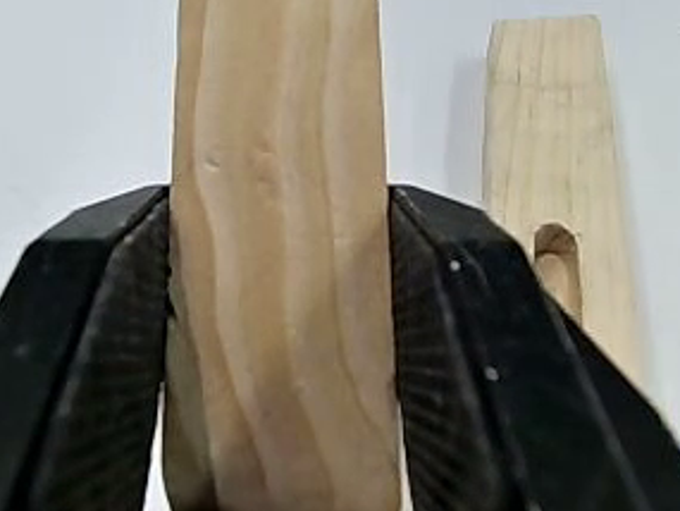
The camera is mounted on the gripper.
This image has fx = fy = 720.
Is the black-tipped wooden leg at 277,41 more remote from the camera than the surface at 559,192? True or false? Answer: false
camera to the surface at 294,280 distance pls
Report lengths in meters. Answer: 0.090 m
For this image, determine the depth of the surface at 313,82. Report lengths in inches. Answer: 3.7 in
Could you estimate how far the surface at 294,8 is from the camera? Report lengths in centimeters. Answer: 9.5 cm
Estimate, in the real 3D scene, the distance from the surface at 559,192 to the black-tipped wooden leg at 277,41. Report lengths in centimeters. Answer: 14.6 cm
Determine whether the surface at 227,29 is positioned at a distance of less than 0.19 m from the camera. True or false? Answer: true
